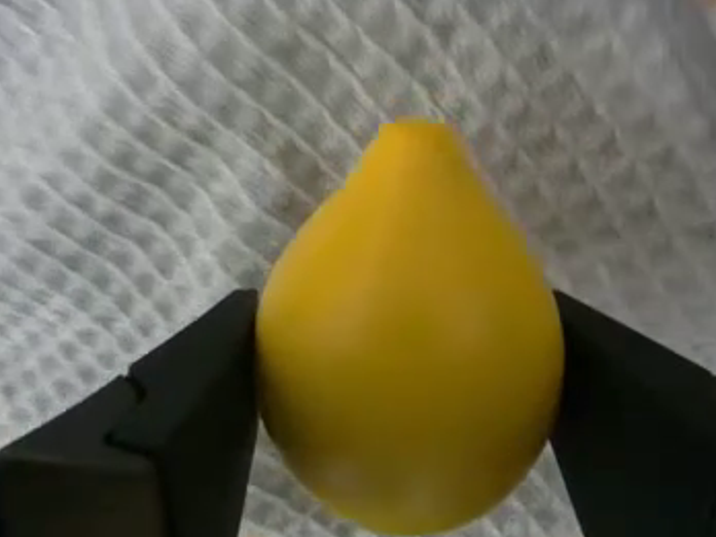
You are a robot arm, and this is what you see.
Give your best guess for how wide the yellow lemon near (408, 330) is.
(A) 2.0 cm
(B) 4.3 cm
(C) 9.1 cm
(B)
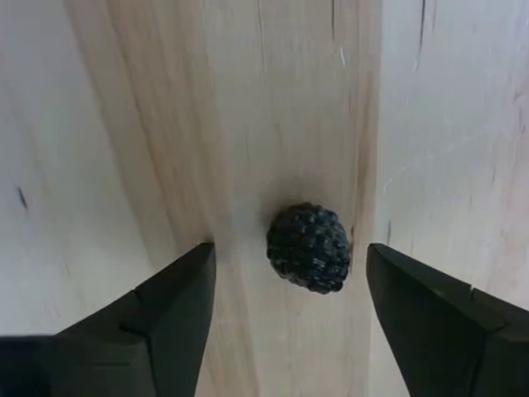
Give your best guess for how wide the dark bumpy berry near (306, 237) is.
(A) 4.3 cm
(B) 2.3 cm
(B)
